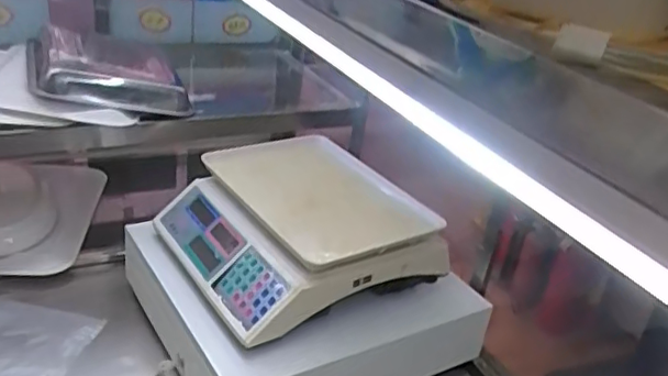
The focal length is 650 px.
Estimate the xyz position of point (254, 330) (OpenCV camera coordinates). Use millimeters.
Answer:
(-96, 171, 786)

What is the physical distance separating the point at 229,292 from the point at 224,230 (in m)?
0.10

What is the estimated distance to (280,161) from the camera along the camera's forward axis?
3.225 ft

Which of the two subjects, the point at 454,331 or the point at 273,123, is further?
the point at 273,123

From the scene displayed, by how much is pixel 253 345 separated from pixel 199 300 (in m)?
0.12

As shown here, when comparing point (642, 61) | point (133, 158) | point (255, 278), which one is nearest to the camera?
point (642, 61)

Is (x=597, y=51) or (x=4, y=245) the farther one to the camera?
(x=4, y=245)

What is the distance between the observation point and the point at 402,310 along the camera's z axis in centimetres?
88.4

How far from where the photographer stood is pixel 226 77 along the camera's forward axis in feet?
4.42

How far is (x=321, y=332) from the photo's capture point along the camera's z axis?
0.83 m

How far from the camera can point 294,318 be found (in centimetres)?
79.6

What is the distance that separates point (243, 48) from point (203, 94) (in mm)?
186

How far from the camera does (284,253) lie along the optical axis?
33.97 inches

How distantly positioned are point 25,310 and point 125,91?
35.9 cm

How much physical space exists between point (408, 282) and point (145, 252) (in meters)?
0.38

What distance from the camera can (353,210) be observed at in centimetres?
91.3

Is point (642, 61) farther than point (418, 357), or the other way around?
point (418, 357)

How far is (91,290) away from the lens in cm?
107.4

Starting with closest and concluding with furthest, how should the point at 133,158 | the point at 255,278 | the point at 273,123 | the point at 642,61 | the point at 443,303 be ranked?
the point at 642,61
the point at 255,278
the point at 443,303
the point at 273,123
the point at 133,158

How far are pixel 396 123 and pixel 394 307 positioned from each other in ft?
1.73

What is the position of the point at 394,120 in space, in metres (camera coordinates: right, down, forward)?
(0.122, -0.135, 1.304)

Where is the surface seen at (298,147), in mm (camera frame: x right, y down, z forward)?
(-55, -62, 1007)

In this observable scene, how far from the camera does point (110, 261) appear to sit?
107.4cm
